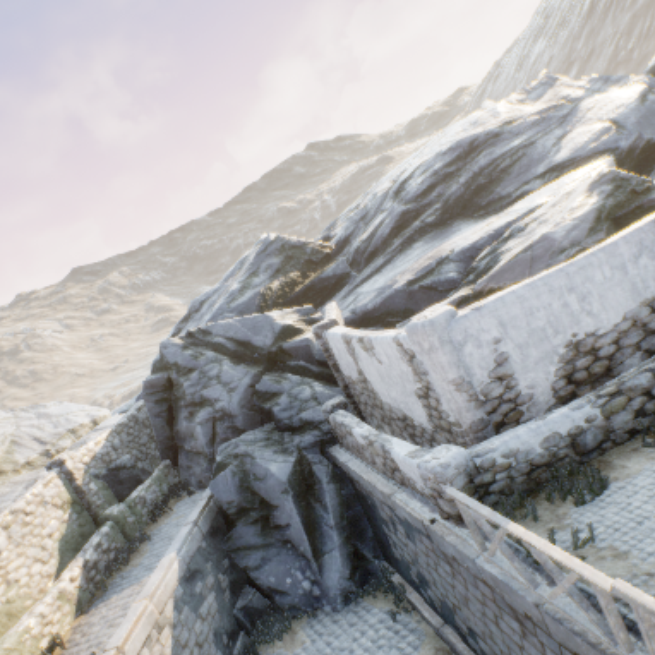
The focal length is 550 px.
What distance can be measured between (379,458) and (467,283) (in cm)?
693

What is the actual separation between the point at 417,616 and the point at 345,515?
3.27m

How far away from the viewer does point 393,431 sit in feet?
43.6

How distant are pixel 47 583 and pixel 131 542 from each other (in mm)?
2534

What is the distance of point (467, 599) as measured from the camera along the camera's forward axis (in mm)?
9557

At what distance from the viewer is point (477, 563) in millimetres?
7968

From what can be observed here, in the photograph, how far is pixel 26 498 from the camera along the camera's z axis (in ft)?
45.1

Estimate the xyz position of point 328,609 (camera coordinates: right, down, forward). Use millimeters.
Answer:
(0, 7397, 13853)

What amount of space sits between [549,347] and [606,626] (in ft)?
15.6

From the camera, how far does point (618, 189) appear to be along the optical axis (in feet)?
45.8

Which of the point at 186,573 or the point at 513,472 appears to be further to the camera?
the point at 186,573

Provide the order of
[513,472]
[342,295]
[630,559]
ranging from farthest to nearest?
[342,295]
[513,472]
[630,559]

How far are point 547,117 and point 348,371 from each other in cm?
1530

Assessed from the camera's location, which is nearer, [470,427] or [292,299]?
[470,427]

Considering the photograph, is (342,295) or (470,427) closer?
(470,427)

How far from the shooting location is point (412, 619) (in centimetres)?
1220

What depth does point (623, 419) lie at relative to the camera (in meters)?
9.15

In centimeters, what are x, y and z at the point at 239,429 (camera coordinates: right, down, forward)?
(-271, 313, 1630)

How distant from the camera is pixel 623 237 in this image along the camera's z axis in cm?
948

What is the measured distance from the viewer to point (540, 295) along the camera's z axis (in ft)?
30.6

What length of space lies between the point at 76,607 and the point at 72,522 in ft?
9.31

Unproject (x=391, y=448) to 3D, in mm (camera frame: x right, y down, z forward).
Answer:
(1252, 2441, 10888)

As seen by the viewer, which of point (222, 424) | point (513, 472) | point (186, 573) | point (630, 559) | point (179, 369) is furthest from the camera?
point (179, 369)
